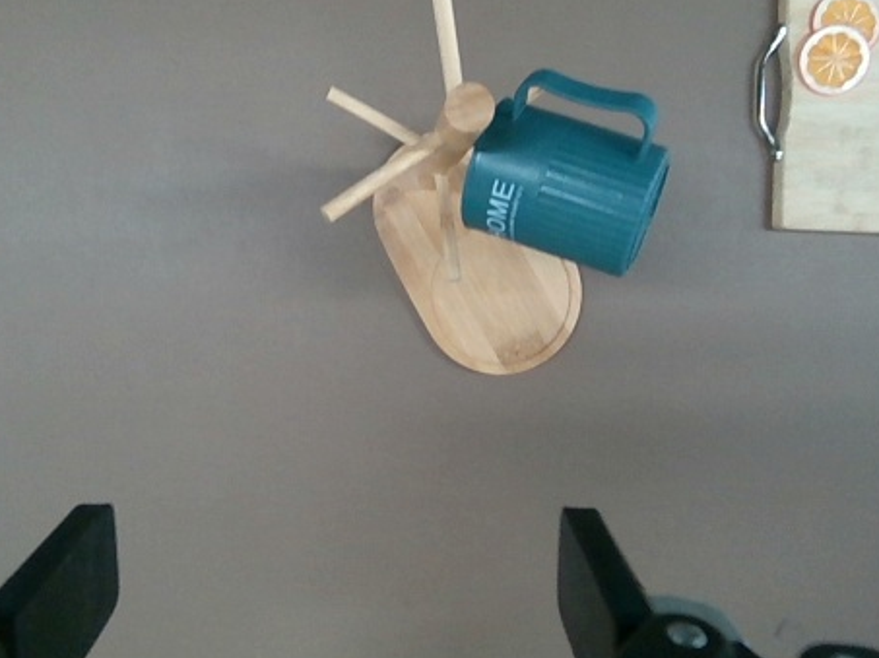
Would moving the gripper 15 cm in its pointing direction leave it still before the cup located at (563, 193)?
Yes.

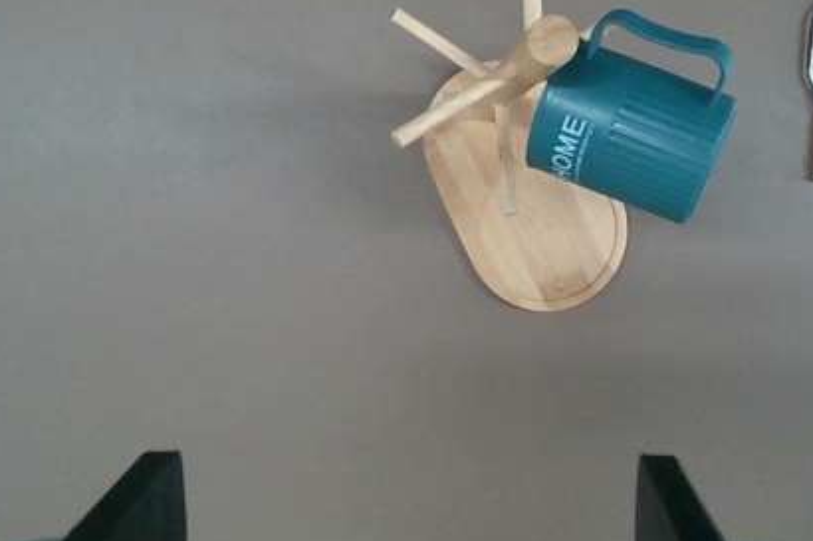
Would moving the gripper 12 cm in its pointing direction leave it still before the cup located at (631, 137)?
Yes.

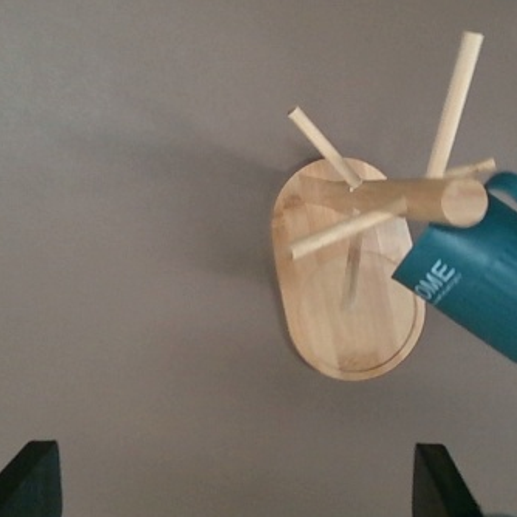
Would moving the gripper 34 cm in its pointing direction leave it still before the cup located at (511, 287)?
No.

